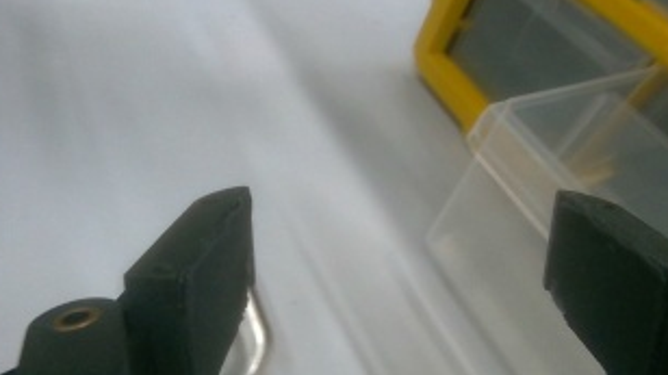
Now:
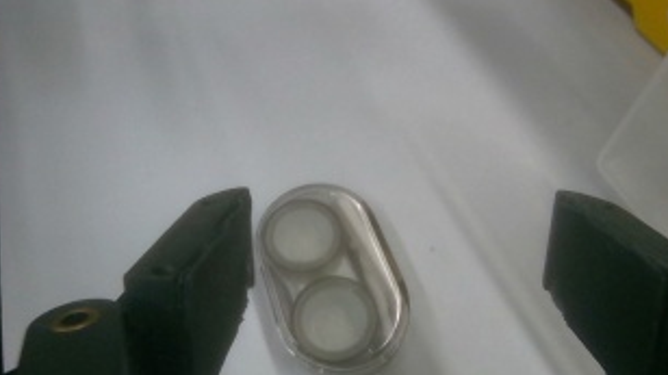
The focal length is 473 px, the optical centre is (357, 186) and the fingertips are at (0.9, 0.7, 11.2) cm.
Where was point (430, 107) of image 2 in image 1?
[302, 183]
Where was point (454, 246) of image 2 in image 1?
[313, 299]
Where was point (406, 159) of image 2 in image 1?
[278, 224]
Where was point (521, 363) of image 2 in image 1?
out of view
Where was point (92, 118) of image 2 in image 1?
out of view
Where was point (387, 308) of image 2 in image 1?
[252, 348]
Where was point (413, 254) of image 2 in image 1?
[276, 305]
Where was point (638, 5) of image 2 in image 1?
[466, 126]
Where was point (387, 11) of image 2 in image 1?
[272, 99]
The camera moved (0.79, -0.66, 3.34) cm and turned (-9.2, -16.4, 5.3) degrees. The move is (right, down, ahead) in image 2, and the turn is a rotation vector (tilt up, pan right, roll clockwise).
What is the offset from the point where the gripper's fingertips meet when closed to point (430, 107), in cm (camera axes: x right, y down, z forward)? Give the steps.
In image 1: (302, 183)
Lens distortion: small
Without the rotation = (302, 183) rotated by (9.2, 16.4, -5.3) degrees = (435, 104)
Shift in x = 435 - 430 = 5 px, too small to triangulate
Depth: about 20.7 cm
Right of the camera = (x - centre x) * depth / focal length = (430 - 357) * 20.7 / 473 = 3.2 cm
Down from the camera = (y - centre y) * depth / focal length = (107 - 186) * 20.7 / 473 = -3.5 cm
From the fingertips = (right, down, depth) - fingertips = (3.2, -3.5, 20.7) - (0.9, 0.7, 11.2) = (2.3, -4.2, 9.5) cm
If I closed now, would that point be between the fingertips? no
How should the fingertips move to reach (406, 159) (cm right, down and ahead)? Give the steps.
In image 1: (278, 224)
Lens distortion: small, but there's too little parallax to triangulate reliably
Depth: about 19.2 cm
Right of the camera = (x - centre x) * depth / focal length = (406 - 357) * 19.2 / 473 = 2.0 cm
Down from the camera = (y - centre y) * depth / focal length = (159 - 186) * 19.2 / 473 = -1.1 cm
From the fingertips = (right, down, depth) - fingertips = (2.0, -1.1, 19.2) - (0.9, 0.7, 11.2) = (1.1, -1.8, 8.0) cm
If I closed now, would that point be between the fingertips? no
